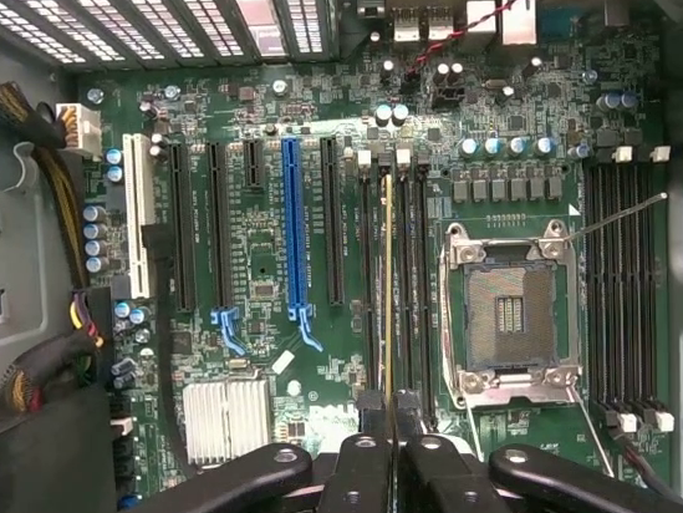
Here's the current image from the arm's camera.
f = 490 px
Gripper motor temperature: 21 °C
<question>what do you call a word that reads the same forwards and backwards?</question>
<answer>A palindrome</answer>
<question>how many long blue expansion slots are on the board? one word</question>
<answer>One</answer>
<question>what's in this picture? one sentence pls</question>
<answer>A black gripper is over a green computer motherboard inside a case, with expansion slots, memory slots and a CPU socket in view.</answer>
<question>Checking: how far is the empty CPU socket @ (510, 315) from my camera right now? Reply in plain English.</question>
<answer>The camera is 267mm from the empty CPU socket @ (510, 315).</answer>
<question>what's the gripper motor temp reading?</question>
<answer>The gripper motor is reading 21 °C.</answer>
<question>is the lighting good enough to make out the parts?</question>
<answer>Yes, bright and mostly clear</answer>
